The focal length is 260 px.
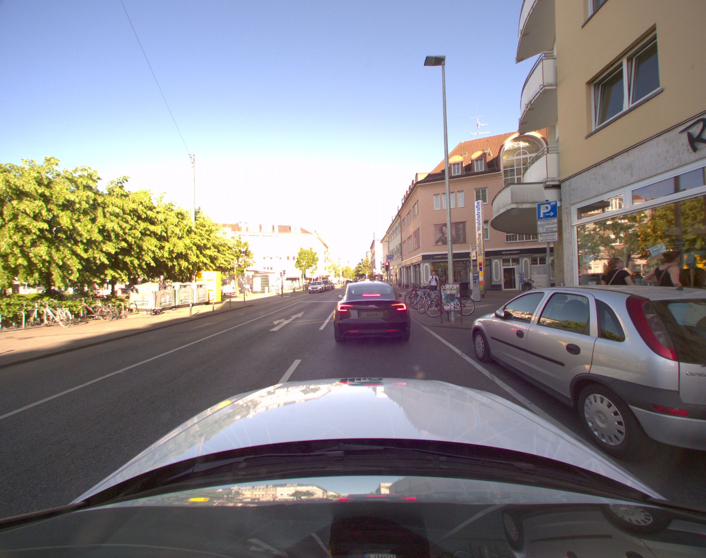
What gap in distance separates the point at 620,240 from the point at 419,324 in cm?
668

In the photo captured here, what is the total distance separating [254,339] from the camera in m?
6.95

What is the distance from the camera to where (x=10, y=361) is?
19.5 feet

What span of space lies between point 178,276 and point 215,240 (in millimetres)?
3825

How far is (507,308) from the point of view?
4.01 metres

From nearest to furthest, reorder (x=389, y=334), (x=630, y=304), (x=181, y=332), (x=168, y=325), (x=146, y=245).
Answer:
(x=630, y=304)
(x=389, y=334)
(x=181, y=332)
(x=168, y=325)
(x=146, y=245)

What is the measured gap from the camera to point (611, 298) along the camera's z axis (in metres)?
2.43

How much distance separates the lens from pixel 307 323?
9.40 metres

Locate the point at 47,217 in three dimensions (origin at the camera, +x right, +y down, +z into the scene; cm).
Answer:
(-1168, -224, 995)

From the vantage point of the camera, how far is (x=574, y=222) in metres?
8.15

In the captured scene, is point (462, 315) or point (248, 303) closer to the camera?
point (462, 315)

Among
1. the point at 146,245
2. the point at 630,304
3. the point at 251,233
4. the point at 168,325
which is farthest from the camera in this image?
the point at 251,233

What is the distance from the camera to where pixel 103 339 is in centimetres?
815

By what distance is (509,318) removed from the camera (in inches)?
154

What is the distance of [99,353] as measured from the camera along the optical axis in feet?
21.1

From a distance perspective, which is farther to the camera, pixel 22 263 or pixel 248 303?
pixel 248 303

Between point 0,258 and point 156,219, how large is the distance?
6945 millimetres

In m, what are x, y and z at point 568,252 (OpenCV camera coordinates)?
(6.67, -0.77, 8.38)

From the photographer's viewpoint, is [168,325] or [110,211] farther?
[110,211]

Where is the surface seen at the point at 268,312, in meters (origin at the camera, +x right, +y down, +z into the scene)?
(-4.62, 1.78, 13.71)

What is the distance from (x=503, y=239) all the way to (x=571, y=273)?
1812cm

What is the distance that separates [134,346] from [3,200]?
8.87m

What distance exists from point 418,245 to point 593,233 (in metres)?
20.9
